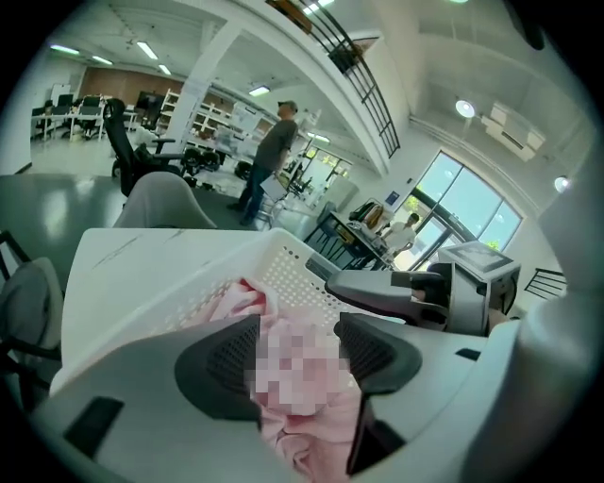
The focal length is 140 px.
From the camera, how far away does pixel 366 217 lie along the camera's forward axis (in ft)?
14.170

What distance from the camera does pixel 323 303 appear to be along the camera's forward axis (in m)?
0.302

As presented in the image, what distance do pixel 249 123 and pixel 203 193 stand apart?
136.7cm

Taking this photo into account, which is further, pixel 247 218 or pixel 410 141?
pixel 410 141

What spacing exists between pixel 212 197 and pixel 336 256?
2459 millimetres

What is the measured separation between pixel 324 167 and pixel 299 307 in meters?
6.622

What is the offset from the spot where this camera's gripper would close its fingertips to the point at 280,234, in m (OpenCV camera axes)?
(-0.047, -0.072, 0.168)

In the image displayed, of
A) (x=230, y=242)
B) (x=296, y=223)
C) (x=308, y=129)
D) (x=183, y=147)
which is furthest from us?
(x=296, y=223)

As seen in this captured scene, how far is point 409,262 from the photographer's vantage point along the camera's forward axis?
4.083 metres

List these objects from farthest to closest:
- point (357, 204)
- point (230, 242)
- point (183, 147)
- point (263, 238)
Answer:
point (357, 204) → point (183, 147) → point (230, 242) → point (263, 238)

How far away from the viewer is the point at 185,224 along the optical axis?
63.2cm

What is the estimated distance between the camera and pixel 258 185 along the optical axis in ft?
5.951

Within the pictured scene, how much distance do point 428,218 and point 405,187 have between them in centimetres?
131.2

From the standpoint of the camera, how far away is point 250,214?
2.039 m

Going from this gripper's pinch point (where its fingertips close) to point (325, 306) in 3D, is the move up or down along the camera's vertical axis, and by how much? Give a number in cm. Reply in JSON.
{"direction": "down", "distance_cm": 8.6}

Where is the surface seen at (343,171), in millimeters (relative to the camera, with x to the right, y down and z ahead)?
(1761, -2962, 5330)

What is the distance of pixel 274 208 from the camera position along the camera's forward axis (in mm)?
2745

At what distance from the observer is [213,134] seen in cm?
176.2

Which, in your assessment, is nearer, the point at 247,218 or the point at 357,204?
the point at 247,218

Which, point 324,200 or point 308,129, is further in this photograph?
point 324,200

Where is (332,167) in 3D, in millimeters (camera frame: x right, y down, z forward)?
(1363, -3264, 5604)

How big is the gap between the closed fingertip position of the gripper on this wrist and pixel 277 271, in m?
0.206

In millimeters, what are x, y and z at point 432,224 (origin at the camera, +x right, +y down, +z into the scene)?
(4321, -617, 3690)

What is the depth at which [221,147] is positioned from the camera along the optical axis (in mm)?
1787

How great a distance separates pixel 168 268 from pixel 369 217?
15.956ft

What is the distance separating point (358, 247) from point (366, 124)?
2.874 metres

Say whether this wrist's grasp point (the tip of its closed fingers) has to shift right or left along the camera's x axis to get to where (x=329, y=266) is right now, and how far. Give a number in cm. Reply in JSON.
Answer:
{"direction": "right", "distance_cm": 4.9}
